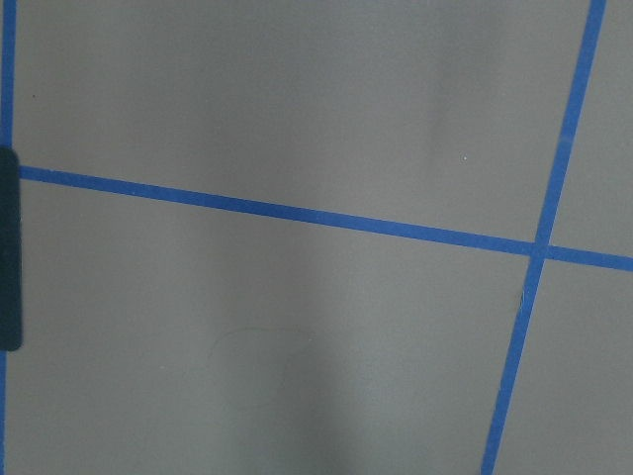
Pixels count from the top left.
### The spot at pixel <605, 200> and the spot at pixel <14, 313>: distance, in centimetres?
Close to 45.5 cm.

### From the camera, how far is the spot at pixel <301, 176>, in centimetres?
Somewhere near 32.9 cm.

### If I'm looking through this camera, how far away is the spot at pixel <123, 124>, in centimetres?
Estimated at 33.1 cm.

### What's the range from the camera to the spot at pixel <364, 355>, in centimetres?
Roughly 35.2 cm.

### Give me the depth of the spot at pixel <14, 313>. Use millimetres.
Looks like 364 mm.

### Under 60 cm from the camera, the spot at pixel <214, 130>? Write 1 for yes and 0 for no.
1

